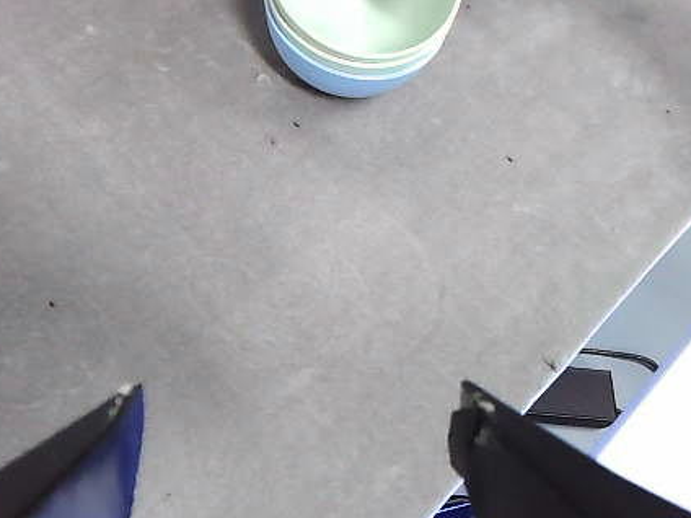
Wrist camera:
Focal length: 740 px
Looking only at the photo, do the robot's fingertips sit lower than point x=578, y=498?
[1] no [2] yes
[1]
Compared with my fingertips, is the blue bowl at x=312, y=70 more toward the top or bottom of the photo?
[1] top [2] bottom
[1]
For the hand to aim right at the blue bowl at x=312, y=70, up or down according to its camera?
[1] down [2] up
[2]
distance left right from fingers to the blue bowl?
0.008 metres right
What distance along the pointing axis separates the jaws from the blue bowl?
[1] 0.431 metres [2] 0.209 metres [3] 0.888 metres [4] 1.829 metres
[1]
